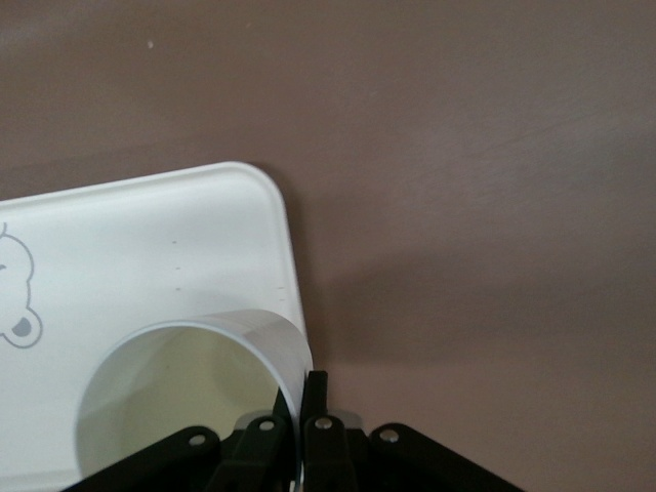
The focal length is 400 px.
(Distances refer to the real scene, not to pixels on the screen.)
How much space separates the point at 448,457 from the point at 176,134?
0.239 m

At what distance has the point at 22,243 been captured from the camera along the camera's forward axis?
0.893 ft

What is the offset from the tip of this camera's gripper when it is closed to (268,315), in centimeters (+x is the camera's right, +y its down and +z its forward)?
(-2.6, -2.0, 6.7)

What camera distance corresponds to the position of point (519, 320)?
0.254 metres

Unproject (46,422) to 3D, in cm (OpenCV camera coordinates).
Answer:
(-20.8, 12.9, 28.9)

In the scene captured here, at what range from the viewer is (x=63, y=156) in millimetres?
264

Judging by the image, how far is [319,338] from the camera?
26.6cm

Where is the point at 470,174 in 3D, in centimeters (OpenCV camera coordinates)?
(8.7, -4.5, 24.5)

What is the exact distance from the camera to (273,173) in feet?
0.835

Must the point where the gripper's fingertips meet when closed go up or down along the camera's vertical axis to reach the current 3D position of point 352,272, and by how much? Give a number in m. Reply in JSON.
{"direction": "up", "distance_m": 0.044}

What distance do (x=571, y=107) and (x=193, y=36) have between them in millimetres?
236

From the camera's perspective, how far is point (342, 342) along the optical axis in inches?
10.45

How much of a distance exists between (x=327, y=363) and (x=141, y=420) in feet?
0.421

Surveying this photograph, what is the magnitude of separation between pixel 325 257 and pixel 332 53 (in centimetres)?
12.7

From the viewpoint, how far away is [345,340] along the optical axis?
26.5 centimetres

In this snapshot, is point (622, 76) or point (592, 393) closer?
point (622, 76)

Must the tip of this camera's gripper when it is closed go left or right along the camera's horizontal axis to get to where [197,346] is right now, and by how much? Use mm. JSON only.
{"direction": "left", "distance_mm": 57}

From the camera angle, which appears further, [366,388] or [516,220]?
[366,388]

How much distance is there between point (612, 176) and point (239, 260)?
23.8 cm

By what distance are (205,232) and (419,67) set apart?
170mm

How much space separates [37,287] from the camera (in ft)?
0.904

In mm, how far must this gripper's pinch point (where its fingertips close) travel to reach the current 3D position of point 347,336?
103

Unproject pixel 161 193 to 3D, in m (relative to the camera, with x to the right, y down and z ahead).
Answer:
(-0.111, -0.036, 0.259)

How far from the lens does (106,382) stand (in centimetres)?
15.0
